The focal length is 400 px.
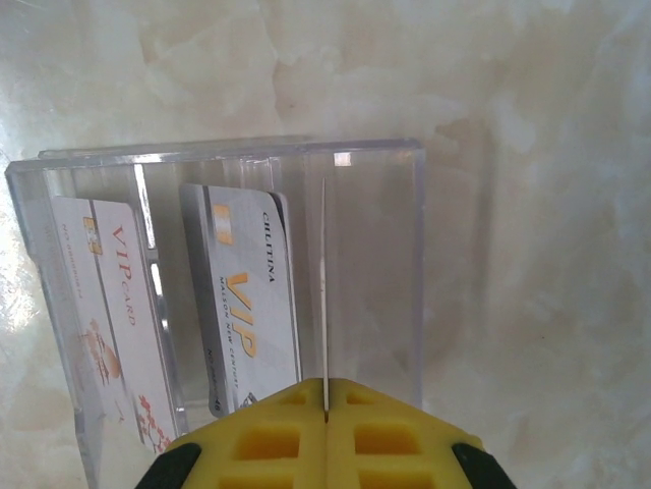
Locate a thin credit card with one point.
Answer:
(324, 295)

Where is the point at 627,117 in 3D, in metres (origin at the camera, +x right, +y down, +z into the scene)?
(0.123, -0.054, 0.162)

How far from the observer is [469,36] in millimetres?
146

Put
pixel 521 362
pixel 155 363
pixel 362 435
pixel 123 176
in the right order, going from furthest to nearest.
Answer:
pixel 521 362 > pixel 123 176 > pixel 155 363 > pixel 362 435

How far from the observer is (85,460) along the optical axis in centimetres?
17.1

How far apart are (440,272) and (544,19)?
0.10 m

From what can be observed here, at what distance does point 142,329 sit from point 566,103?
17.4 cm

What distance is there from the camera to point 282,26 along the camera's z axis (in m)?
0.14

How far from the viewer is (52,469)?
0.17m

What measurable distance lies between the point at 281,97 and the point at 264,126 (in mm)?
12

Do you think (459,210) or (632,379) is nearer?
(459,210)

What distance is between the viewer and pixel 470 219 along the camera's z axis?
165 millimetres

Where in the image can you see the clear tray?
[419,255]

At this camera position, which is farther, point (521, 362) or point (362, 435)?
point (521, 362)

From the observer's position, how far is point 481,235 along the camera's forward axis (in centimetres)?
16.7

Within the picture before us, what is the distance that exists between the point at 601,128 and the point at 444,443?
158mm

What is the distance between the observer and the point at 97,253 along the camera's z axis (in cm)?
12.2

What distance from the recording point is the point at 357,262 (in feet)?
0.54

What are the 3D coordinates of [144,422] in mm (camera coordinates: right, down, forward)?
(-60, 58, 133)
